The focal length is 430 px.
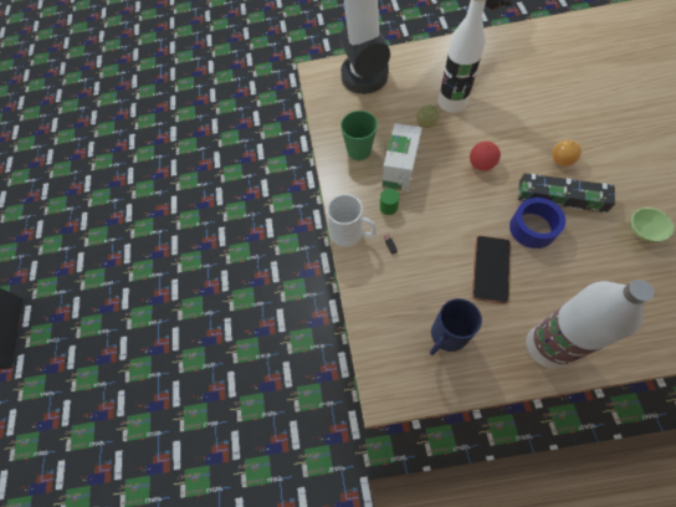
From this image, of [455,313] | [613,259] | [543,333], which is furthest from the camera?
[613,259]

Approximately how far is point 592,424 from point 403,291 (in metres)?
1.094

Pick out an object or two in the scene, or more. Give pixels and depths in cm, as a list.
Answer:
- cylinder (389,201): 98.3 cm
- ball (428,116): 108.2 cm
- phone (491,270): 94.2 cm

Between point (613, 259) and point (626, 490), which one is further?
point (613, 259)

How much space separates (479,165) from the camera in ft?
3.377

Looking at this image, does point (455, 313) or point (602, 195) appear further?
point (602, 195)

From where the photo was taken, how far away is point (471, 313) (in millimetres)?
837

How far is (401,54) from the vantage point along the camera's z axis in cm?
125.0

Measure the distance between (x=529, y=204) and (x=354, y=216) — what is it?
0.381 metres

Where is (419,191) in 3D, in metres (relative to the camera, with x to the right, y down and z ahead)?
(0.194, -0.147, 1.047)

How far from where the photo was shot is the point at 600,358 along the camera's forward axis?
86.1 cm

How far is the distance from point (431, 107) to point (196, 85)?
174.0 cm

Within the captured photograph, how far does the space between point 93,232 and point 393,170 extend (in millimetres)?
1631

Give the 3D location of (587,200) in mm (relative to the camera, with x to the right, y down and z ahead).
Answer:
(543, -115, 973)

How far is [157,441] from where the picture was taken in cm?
158.0

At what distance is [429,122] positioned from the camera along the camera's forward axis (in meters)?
1.090

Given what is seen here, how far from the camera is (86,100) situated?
7.797 feet

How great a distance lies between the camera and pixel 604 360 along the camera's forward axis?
85.8cm
